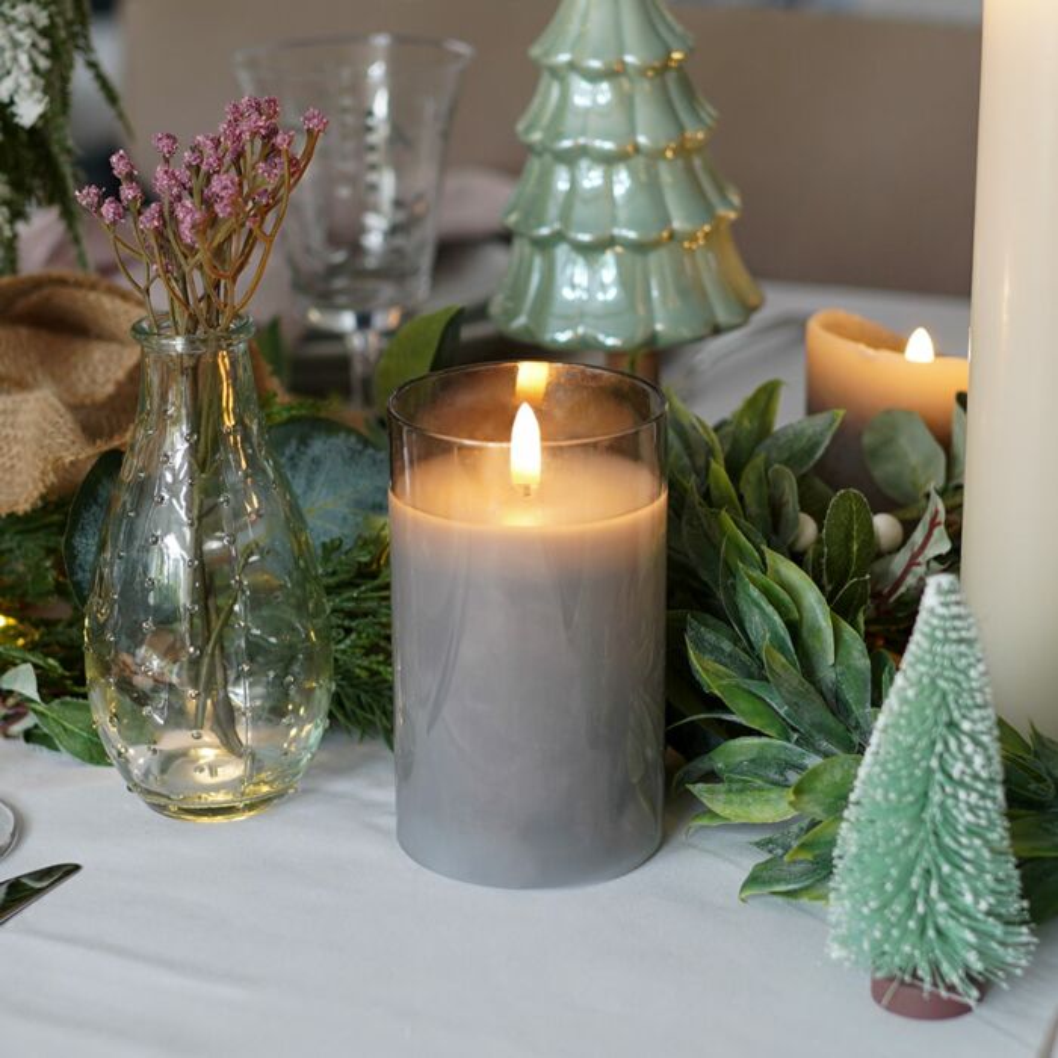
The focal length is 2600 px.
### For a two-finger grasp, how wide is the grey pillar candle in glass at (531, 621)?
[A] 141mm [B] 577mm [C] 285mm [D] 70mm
[D] 70mm

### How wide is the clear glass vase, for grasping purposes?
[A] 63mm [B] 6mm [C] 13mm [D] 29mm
[A] 63mm

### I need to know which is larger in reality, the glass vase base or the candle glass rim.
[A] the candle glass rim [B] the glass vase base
[A] the candle glass rim

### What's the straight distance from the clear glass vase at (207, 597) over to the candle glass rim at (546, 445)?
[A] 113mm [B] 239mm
[A] 113mm

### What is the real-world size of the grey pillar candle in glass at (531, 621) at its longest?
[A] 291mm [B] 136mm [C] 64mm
[B] 136mm

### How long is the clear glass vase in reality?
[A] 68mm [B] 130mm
[B] 130mm

